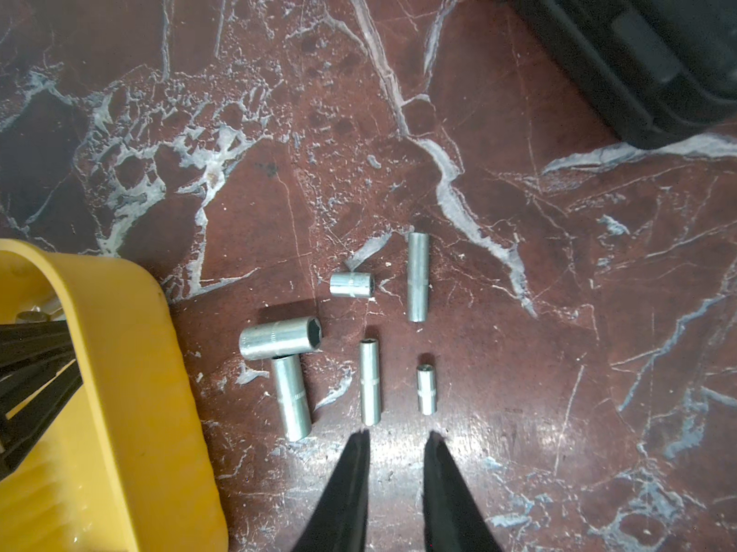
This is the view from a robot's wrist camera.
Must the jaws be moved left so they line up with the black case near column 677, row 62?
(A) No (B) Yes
A
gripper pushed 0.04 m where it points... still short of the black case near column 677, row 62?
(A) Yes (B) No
A
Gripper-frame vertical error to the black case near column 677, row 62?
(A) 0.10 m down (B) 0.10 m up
B
